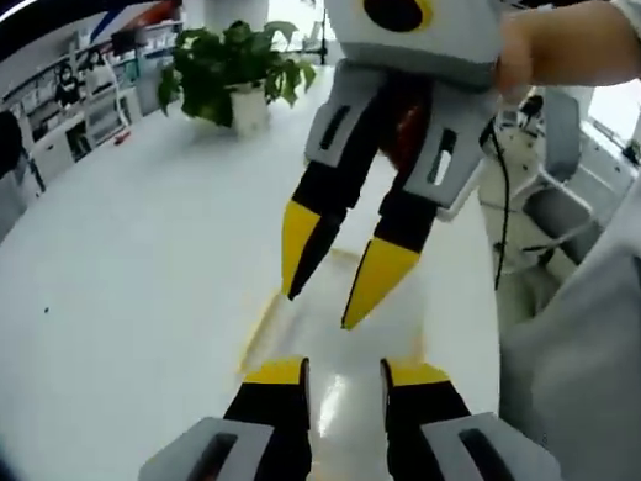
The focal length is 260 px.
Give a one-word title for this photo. Grippers
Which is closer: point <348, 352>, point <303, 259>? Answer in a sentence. Between point <348, 352> and point <303, 259>, the one more in the foreground is point <303, 259>.
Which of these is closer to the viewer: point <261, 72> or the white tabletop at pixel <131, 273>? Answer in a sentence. Between point <261, 72> and the white tabletop at pixel <131, 273>, the one closer to the camera is the white tabletop at pixel <131, 273>.
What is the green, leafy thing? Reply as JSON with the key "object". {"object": "potted plant"}
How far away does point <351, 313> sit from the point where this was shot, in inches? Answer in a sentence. The depth at point <351, 313> is 5 inches.
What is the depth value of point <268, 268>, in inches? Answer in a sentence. Relative to the camera, point <268, 268> sits at a depth of 12 inches.
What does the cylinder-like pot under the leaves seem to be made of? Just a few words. White plastic or ceramic
